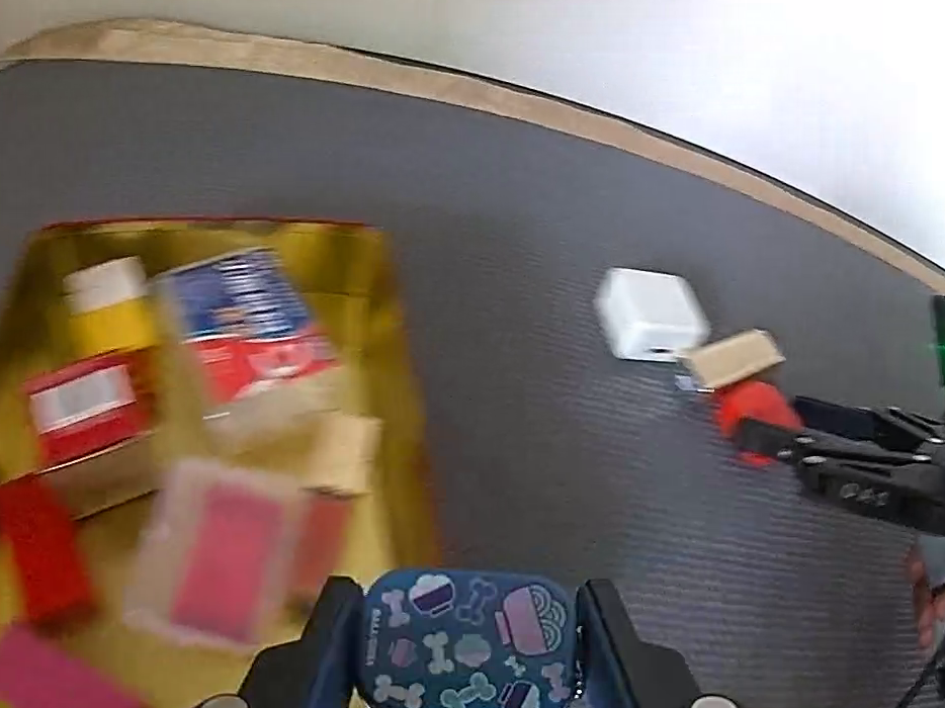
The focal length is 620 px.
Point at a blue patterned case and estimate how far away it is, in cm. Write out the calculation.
Position in the image: (458, 652)
Edges: (360, 645), (578, 659)
Apparent size = √((578 - 360)² + (659 - 645)²) = 218 px
True size ≈ 3.8 cm
Depth = focal length × true size / apparent size = 620 × 3.8 / 218 = 10.8 cm
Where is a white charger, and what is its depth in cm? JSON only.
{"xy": [650, 315], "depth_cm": 32.8}
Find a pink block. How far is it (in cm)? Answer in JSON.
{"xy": [60, 693], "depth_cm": 16.6}
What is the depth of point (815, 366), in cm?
40.0
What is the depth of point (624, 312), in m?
0.333
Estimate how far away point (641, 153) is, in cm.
50.6
